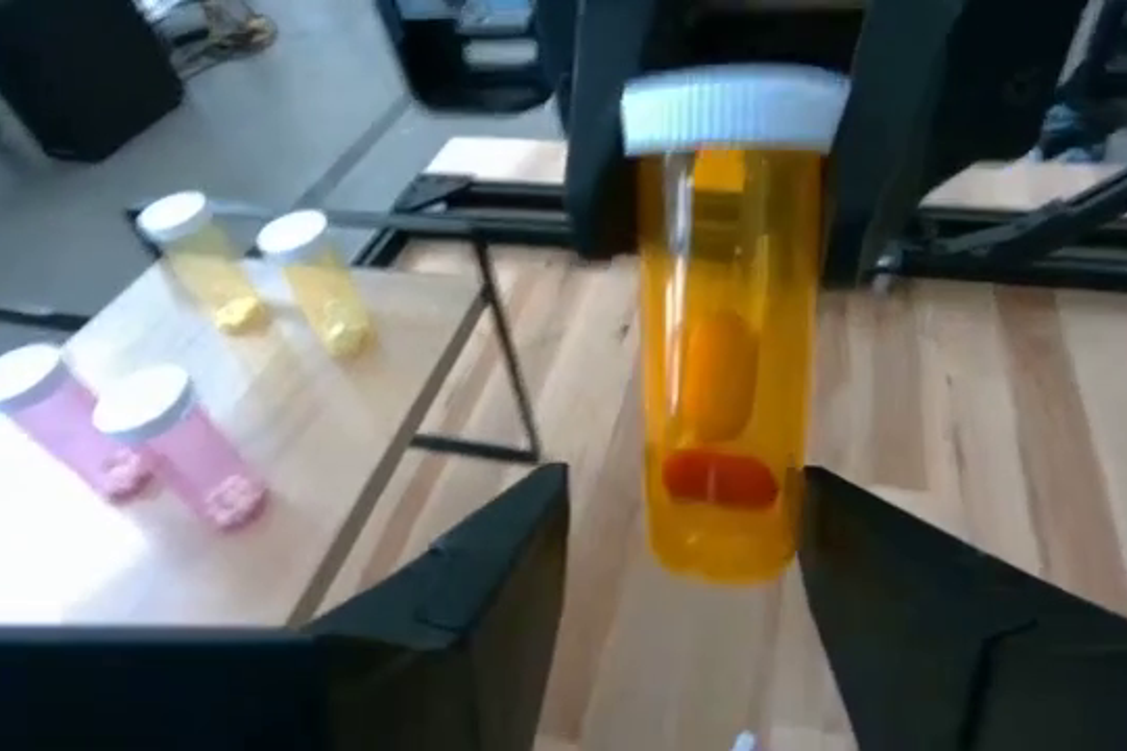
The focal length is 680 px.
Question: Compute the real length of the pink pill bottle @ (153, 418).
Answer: Best guess, 65 millimetres.

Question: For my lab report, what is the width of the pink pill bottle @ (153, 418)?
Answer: 27 millimetres

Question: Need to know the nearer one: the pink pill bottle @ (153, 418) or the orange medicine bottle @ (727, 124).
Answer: The orange medicine bottle is the nearer one.

